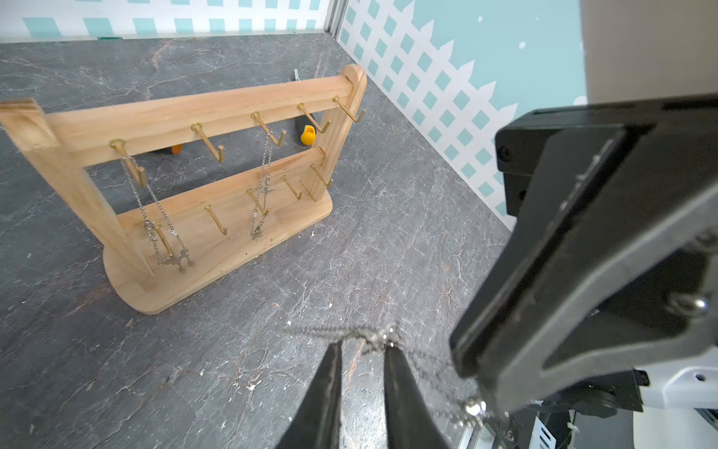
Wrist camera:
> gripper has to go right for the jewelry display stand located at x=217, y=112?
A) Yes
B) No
B
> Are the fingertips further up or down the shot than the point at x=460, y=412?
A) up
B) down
A
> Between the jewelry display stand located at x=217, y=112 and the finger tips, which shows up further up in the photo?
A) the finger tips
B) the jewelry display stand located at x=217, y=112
B
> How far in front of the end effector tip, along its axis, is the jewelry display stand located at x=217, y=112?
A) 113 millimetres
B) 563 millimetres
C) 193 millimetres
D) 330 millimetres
A
